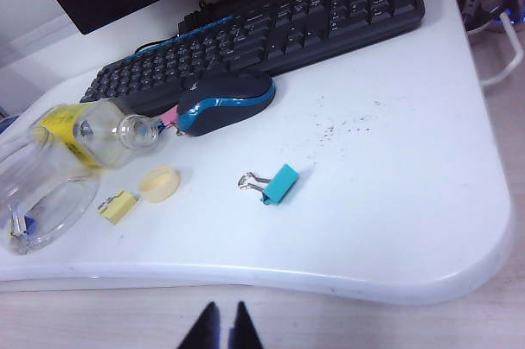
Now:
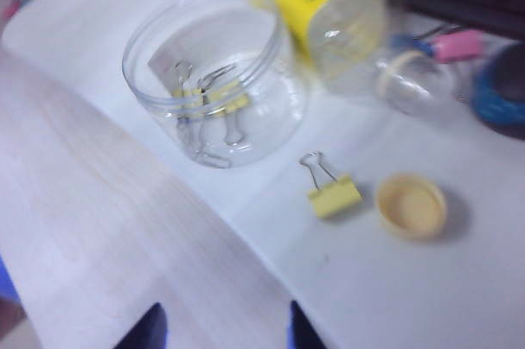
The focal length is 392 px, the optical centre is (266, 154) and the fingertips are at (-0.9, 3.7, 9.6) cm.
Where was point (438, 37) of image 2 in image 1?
[160, 116]
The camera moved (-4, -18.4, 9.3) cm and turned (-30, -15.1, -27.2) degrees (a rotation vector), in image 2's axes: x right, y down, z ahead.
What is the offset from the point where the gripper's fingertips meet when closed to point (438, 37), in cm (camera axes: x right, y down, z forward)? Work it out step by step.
Same point in image 1: (160, 116)
Lens distortion: small
Corrected for the turn = (160, 116) rotated by (30, 15.1, 27.2) degrees = (343, -145)
Shift in y = -145 − 37 = -182 px
Pixels from centre = -145 − 154 = -299 px
Depth = (focal length × move down − pixels from centre × move ahead) ÷ shift = (392 × (-18.4) − (-299) × 9.3) ÷ (-182) = (-7212.8 − (-2780.7)) ÷ (-182) = -4432.1 ÷ (-182) = 24.4 cm
Right of the camera = (x − centre x) × depth ÷ focal length = (438 − 266) × 24.4 ÷ 392 = 10.7 cm
Down from the camera = (y − centre y) × depth ÷ focal length = (37 − 154) × 24.4 ÷ 392 = -7.3 cm
Offset = (right, down, depth) − fingertips = (10.7, -7.3, 24.4) − (-0.9, 3.7, 9.6) = (11.6, -11.0, 14.8) cm
Between the fingers? no
